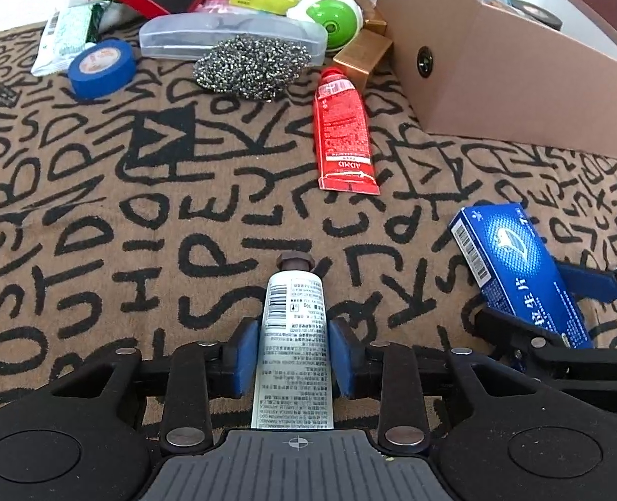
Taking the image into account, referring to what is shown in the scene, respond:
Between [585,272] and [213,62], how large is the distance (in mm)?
280

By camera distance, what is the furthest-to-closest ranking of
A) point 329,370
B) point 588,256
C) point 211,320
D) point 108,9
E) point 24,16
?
point 24,16 → point 108,9 → point 588,256 → point 211,320 → point 329,370

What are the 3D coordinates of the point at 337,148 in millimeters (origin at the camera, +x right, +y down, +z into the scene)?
(19, -64, 230)

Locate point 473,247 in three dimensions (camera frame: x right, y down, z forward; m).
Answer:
(0.094, -0.001, 0.199)

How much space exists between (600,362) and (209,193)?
215 mm

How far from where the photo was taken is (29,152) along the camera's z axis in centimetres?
20.4

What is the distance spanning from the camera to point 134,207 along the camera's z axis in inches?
7.63

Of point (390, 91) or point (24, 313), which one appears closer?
point (24, 313)

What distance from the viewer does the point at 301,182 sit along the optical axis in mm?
220

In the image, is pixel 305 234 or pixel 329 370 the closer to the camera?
pixel 329 370

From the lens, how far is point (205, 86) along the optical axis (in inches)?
9.83

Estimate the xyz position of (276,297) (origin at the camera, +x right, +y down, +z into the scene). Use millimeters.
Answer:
(-13, 19, 150)

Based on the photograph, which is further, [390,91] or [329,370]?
[390,91]

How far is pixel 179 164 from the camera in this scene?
216mm

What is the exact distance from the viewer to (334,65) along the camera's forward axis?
0.887ft

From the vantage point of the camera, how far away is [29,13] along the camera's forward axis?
1.063ft

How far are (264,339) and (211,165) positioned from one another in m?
0.127

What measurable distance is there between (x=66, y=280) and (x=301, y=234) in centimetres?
13.0

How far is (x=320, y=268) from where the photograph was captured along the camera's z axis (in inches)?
7.55

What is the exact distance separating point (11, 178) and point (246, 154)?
0.167 meters

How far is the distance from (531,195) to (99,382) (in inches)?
11.87

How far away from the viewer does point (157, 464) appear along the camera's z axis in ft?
0.176

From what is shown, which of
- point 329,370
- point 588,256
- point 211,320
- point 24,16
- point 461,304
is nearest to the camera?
point 329,370
